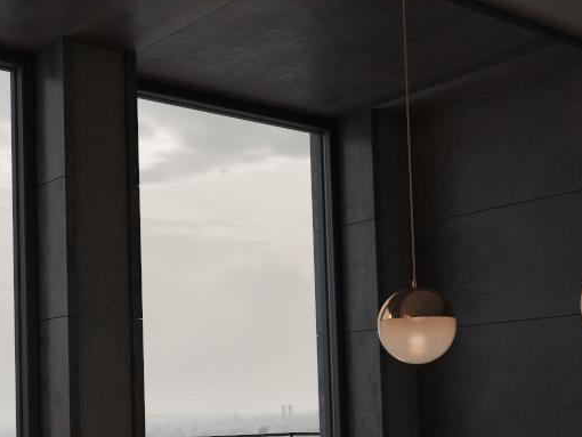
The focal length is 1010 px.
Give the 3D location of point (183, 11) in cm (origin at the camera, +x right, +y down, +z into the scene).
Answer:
(-44, -83, 422)

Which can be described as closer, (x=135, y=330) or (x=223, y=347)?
(x=135, y=330)

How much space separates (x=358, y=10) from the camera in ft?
14.2

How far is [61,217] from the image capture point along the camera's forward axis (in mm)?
4257

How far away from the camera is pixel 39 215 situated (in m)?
4.40

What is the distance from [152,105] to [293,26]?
3.05 feet

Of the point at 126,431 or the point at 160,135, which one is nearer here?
the point at 126,431

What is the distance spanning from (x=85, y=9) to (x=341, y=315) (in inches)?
91.0

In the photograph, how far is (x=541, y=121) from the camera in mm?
5255

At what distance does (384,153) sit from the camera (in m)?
5.73

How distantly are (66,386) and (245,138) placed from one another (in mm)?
1845

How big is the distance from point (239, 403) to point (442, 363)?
1.18 meters

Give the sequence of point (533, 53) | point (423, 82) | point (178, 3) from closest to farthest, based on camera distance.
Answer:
point (178, 3) → point (533, 53) → point (423, 82)

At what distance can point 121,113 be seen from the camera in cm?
455

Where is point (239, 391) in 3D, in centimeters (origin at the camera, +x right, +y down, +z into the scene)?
(-26, 88, 509)

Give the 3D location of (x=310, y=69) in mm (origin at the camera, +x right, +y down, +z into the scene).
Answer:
(89, -705, 4985)

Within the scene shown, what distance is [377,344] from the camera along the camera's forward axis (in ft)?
17.8

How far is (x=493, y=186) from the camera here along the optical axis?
5414mm

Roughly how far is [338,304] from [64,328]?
1.90m

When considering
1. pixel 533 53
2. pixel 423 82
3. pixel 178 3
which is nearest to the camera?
pixel 178 3

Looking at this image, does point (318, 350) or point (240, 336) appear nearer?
point (240, 336)

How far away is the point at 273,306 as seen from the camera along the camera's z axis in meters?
5.35

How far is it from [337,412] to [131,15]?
246 centimetres
